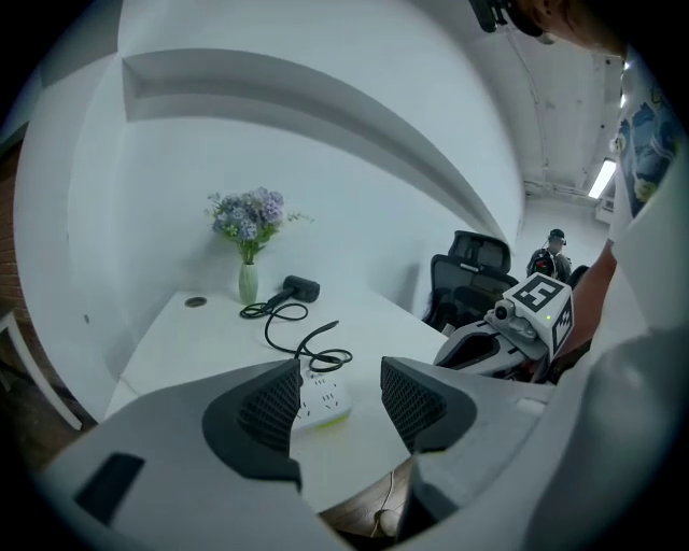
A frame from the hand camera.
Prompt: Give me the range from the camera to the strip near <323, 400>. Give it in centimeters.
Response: 20 centimeters

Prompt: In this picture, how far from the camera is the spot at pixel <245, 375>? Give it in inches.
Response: 3 inches

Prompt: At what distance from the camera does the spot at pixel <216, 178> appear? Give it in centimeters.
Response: 40 centimeters

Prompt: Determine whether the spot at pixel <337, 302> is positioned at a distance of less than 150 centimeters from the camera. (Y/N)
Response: Y

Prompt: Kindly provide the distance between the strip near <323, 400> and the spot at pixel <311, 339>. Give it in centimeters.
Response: 19 centimeters

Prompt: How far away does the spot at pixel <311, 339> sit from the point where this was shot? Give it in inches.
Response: 15 inches

